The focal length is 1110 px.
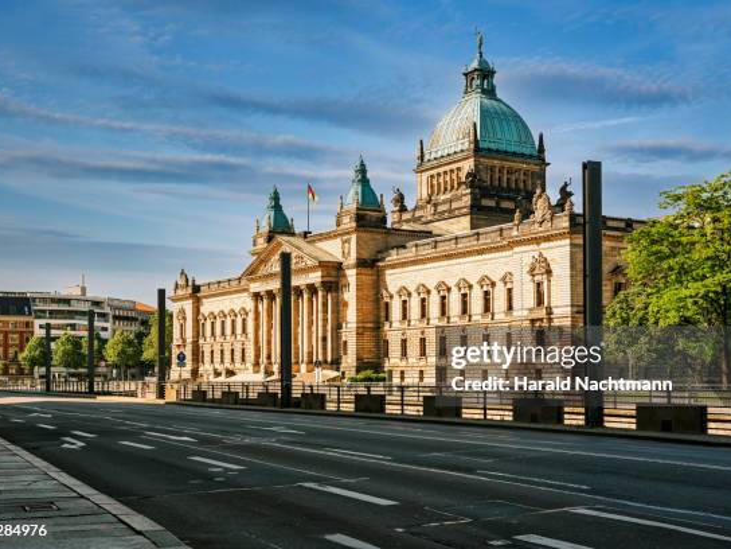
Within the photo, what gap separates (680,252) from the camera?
214 feet

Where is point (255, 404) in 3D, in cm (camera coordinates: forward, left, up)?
(6460, 640, -758)

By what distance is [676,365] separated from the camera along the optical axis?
50458 mm

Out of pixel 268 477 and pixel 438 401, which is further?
pixel 438 401

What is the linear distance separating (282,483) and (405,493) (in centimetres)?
281

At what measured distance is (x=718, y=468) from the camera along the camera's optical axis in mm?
20853

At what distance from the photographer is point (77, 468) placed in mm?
23431

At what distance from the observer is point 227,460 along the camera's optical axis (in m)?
24.6

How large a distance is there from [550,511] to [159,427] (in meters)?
26.2

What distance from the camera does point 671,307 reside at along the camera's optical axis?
61594 millimetres

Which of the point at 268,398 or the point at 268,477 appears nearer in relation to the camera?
the point at 268,477

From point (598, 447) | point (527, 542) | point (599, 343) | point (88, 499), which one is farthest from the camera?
point (599, 343)

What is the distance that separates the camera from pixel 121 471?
74.4 feet

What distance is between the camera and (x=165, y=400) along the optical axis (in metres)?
78.6

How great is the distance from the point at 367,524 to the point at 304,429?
22.1 metres

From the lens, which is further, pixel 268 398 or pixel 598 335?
pixel 268 398

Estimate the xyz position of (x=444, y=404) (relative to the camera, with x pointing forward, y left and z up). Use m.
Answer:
(43.89, -3.12, -5.14)

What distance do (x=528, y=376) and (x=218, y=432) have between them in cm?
1139

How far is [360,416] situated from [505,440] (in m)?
18.5

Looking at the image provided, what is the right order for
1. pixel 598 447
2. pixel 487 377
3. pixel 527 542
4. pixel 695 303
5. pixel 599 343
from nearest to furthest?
pixel 527 542 < pixel 598 447 < pixel 599 343 < pixel 487 377 < pixel 695 303

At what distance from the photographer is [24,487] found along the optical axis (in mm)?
18386

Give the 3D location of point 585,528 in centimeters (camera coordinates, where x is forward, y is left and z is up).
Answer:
(1391, -276, -318)

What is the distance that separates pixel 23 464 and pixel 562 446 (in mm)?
12890
